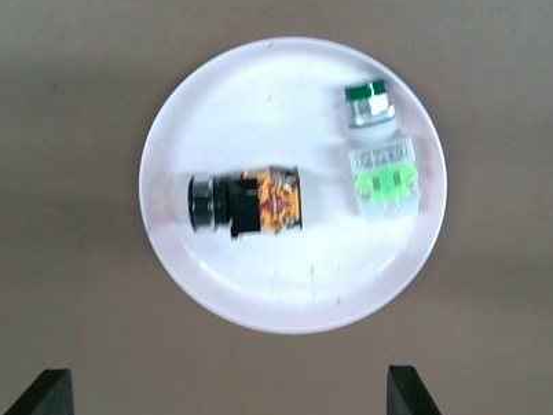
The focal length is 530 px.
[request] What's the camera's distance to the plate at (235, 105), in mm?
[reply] about 324 mm
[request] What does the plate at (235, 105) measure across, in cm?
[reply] about 18.7 cm
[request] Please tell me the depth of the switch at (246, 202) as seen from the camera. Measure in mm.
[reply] about 311 mm
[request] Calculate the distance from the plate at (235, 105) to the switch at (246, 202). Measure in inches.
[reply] about 2.4 in
